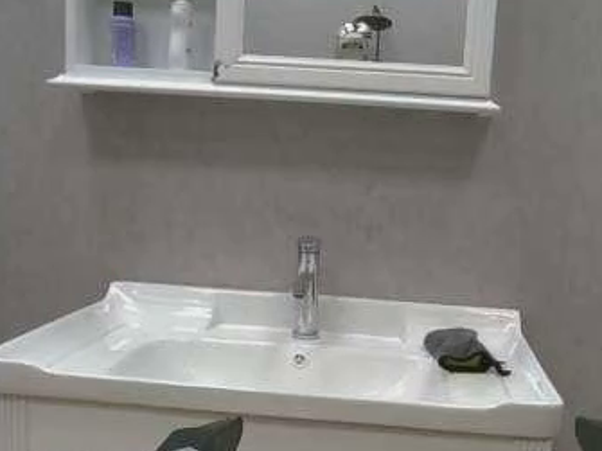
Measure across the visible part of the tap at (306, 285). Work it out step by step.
True size ≈ 19.0 cm
Opposite edges: (305, 338), (307, 236)
Apparent size = √((307 − 305)² + (338 − 236)²) = 102 px
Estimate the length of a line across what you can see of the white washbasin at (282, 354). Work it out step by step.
True size ≈ 78.1 cm
Opposite edges: (26, 334), (545, 376)
Apparent size = √((545 − 26)² + (376 − 334)²) = 521 px
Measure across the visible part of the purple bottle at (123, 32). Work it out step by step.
True size ≈ 11.4 cm
Opposite edges: (123, 0), (123, 65)
Apparent size = 65 − 0 = 65 px
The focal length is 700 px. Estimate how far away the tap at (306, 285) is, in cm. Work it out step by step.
Distance = focal length × true size ÷ apparent size = 700 × 19.0 ÷ 102 = 130.4 cm
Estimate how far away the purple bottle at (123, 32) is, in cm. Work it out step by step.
Distance = focal length × true size ÷ apparent size = 700 × 11.4 ÷ 65 = 122.8 cm
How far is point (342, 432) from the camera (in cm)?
91.4
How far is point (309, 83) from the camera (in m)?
1.179
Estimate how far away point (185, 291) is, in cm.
133.9
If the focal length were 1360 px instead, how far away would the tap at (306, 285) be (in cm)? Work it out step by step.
Distance = focal length × true size ÷ apparent size = 1360 × 19.0 ÷ 102 = 253.3 cm
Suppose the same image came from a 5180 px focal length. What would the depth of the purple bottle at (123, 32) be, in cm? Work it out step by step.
Distance = focal length × true size ÷ apparent size = 5180 × 11.4 ÷ 65 = 908.5 cm
